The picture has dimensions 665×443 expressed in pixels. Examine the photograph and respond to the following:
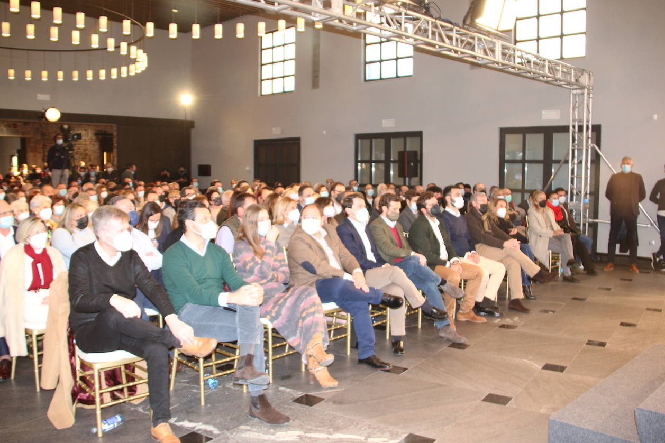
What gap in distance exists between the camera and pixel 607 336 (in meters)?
5.17

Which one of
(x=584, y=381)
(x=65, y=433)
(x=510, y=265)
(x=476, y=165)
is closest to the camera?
(x=65, y=433)

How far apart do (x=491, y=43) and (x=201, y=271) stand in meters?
5.85

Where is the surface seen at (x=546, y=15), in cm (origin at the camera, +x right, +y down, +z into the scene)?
(381, -368, 1028)

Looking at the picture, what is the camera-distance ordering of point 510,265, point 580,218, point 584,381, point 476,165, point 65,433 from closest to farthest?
point 65,433 < point 584,381 < point 510,265 < point 580,218 < point 476,165

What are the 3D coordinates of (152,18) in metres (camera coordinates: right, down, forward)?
(-4.95, -5.56, 15.68)

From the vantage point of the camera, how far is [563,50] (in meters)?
10.1

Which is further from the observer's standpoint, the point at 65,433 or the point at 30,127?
the point at 30,127

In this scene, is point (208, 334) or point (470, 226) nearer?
point (208, 334)

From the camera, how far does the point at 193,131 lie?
17492 mm

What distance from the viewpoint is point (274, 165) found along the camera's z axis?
1512cm

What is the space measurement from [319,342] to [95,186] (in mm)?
7274

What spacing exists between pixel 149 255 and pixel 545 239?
5.14m

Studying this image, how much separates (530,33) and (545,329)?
697 cm

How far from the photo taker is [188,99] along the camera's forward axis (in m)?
17.0

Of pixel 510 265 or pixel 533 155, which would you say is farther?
pixel 533 155

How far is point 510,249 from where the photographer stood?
6276mm

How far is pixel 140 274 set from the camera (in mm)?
3290

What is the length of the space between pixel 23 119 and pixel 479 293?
43.2ft

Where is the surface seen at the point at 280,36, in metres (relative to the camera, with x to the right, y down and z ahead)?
(-1.36, -4.81, 14.87)

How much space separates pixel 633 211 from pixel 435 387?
649cm

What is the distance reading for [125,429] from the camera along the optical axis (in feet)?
10.6

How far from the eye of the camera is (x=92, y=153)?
16669 mm
